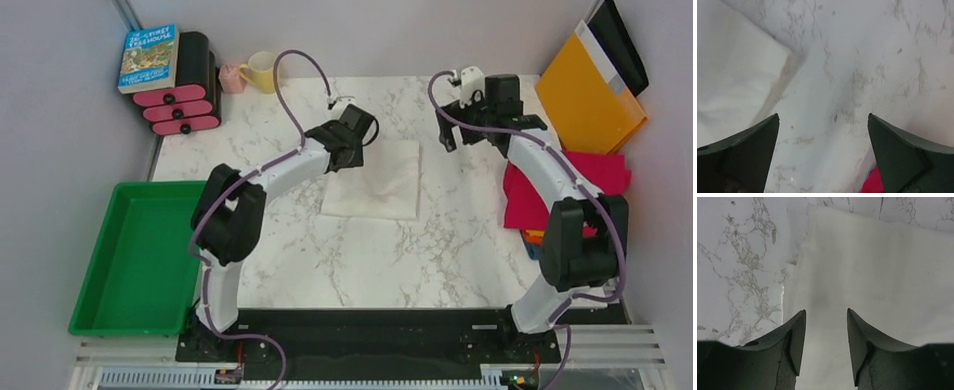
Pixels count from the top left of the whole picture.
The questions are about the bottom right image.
left or right the white cloth at x=878, y=277: Right.
fingertips to the white cloth at x=878, y=277 along approach axis: 6.4 cm.
